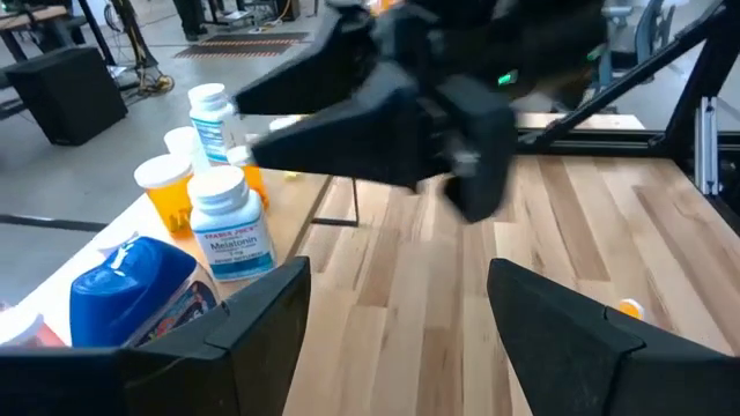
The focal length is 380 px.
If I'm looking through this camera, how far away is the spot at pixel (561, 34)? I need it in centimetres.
The spot at pixel (561, 34) sits about 18.2 centimetres away.
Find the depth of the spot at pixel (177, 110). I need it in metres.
The depth is 3.355 metres.
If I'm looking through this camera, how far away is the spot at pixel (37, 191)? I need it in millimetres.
It's roughly 2412 millimetres from the lens.
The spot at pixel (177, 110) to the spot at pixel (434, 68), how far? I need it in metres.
They're about 3.737 metres apart.
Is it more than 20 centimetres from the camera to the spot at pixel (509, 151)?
nope
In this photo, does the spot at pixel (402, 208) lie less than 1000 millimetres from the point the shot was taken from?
yep
